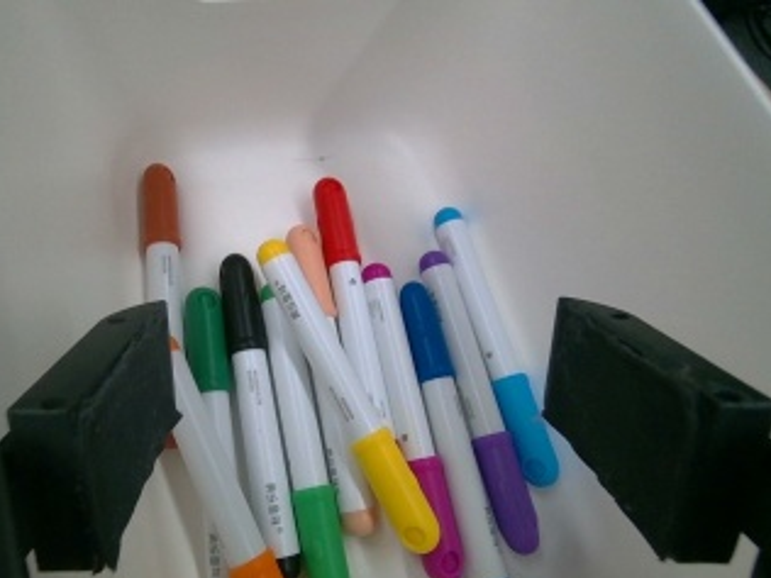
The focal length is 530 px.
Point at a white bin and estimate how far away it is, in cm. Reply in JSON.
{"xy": [569, 115], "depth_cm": 19.6}
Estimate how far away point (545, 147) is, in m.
0.212
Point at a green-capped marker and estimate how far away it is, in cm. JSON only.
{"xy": [315, 506], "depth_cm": 20.0}
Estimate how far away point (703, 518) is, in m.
0.068
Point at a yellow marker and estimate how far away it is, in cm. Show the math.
Position in the image: (384, 464)
Endpoints: (266, 242), (428, 549)
Size in pixels = √((428 - 266)² + (549 - 242)²) = 347 px
Real size ≈ 13.5 cm
Distance from the camera = focal length × real size / size in pixels = 530 × 13.5 / 347 = 20.6 cm
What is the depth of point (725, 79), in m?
0.140
